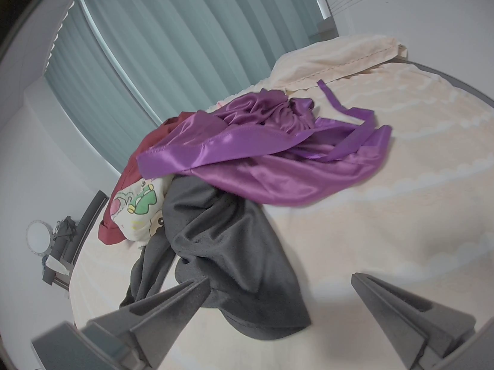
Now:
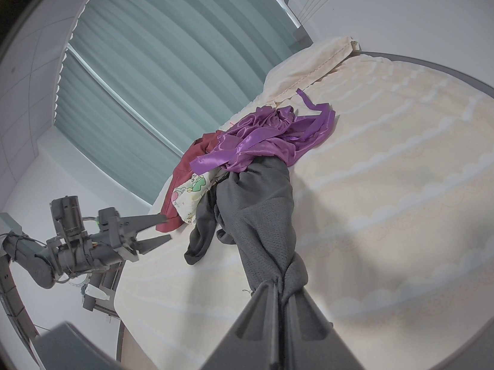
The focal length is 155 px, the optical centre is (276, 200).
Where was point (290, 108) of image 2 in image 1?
[311, 102]
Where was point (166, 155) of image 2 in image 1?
[148, 127]
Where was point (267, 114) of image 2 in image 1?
[277, 102]
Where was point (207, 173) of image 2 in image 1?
[159, 182]
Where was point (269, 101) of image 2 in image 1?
[277, 87]
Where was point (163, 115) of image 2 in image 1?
[153, 82]
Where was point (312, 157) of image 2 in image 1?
[353, 206]
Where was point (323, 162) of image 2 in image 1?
[375, 227]
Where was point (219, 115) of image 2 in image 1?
[213, 93]
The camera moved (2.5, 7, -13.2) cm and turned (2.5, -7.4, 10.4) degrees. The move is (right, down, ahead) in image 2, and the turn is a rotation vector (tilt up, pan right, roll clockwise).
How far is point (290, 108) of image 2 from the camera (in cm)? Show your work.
In image 1: (311, 102)
Lens distortion: too large to triangulate
Depth by eye ≈ 38.1 cm
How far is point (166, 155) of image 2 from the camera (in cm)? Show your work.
In image 1: (148, 127)
Lens distortion: too large to triangulate
Depth by eye ≈ 173.0 cm
